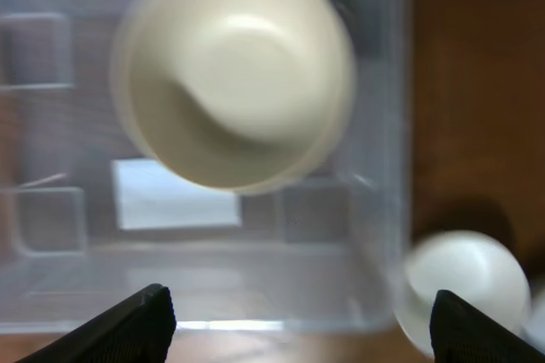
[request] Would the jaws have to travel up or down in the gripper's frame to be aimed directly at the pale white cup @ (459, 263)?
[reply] Down
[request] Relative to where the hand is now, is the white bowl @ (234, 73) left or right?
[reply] Left
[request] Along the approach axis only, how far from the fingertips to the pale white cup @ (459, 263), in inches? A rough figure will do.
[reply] Around 9 in
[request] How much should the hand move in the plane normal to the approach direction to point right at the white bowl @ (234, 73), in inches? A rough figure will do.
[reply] Left: 2 in, then up: 1 in
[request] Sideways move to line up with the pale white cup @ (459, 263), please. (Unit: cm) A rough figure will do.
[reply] Right: 16 cm
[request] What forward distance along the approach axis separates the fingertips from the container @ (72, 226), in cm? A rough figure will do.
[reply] Around 25 cm
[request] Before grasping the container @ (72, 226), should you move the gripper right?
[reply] No
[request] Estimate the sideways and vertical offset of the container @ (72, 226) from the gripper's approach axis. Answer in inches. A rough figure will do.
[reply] Left: 9 in, then down: 5 in
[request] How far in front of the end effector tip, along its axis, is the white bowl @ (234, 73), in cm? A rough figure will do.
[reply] Around 26 cm
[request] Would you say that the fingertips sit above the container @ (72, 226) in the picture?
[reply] No
